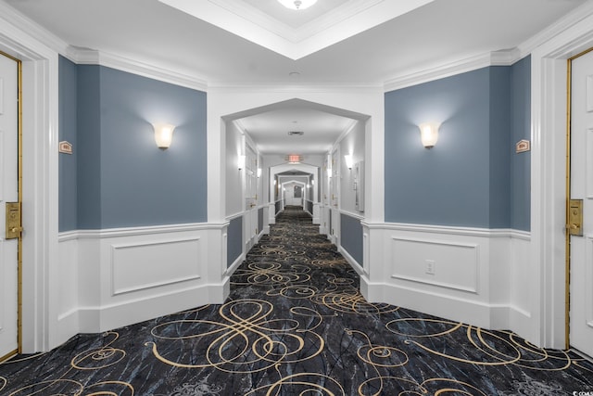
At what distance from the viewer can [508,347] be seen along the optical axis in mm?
2797

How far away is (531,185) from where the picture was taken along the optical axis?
2875mm

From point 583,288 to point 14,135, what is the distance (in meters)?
4.93

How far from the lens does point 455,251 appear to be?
3410 millimetres

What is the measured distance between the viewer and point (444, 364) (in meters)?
2.50

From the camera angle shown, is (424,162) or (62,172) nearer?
(62,172)

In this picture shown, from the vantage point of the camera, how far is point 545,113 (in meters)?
2.75

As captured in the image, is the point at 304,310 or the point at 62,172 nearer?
the point at 62,172

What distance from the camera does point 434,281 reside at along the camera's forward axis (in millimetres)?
3545

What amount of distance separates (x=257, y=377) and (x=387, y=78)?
344 centimetres

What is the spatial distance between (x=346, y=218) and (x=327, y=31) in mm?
4254

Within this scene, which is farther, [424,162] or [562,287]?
[424,162]

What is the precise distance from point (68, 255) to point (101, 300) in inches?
21.6

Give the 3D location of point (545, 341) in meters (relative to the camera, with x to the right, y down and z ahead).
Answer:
(2.20, 1.27, 2.77)

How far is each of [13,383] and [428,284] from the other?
3.80 meters

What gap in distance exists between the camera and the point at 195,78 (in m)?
3.75

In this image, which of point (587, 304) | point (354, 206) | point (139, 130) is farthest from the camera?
point (354, 206)

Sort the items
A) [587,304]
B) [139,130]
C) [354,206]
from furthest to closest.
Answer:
[354,206], [139,130], [587,304]

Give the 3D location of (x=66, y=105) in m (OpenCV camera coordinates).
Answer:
(-2.17, -0.87, 2.96)

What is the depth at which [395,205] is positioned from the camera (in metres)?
3.89

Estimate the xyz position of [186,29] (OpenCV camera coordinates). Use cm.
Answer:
(-94, -144, 268)

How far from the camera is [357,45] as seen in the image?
9.80ft

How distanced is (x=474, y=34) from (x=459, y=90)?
2.23 feet
